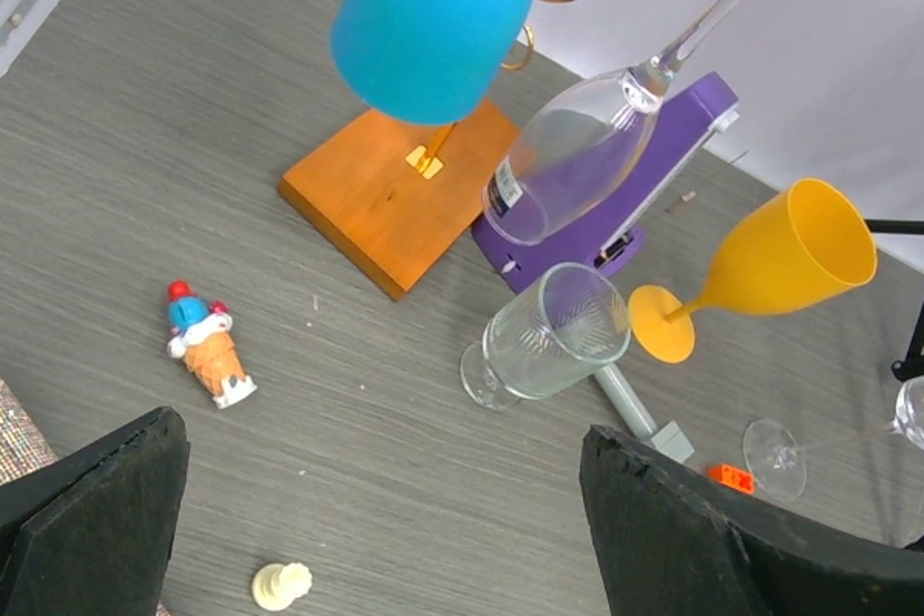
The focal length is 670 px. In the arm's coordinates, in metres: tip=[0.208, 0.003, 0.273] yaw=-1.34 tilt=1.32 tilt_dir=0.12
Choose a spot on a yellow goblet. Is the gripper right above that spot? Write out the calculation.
Yellow goblet: pixel (798, 252)
Spot straight below the gripper: (211, 569)
Error right in the picture ≈ 0.333 m
Error up in the picture ≈ 0.196 m
Picture right, in the arm's axes = (cos(yaw), sin(yaw)) = (cos(-1.34), sin(-1.34)) = (0.229, -0.973)
Picture up, in the arm's axes = (-sin(yaw), cos(yaw)) = (0.973, 0.229)
Move = error right * picture right + error up * picture up = 0.333 * (0.229, -0.973) + 0.196 * (0.973, 0.229) = (0.267, -0.279) m
Target = tip + move = (0.208, 0.003) + (0.267, -0.279) = (0.475, -0.276) m
Length of the move = sqrt(0.267^2 + (-0.279)^2) = 0.386 m
Lined up (within 0.02 m)? 0.386 >= 0.02, so no
